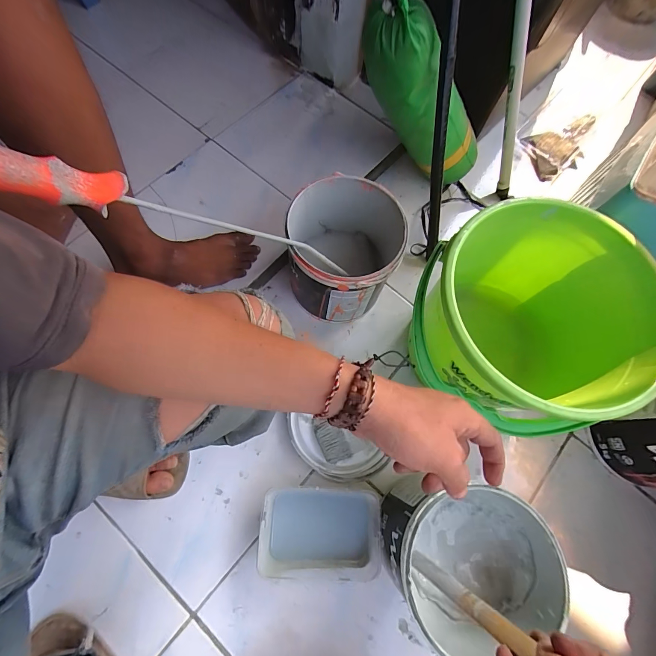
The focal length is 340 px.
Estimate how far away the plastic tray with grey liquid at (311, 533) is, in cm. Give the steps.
Edges: (258, 535), (381, 536)
Actual size ≈ 18.0 cm
Size in the image = √((381 − 258)² + (536 − 535)²) = 123 px
Depth = focal length × actual size ÷ size in the image = 340 × 18.0 ÷ 123 = 49.8 cm
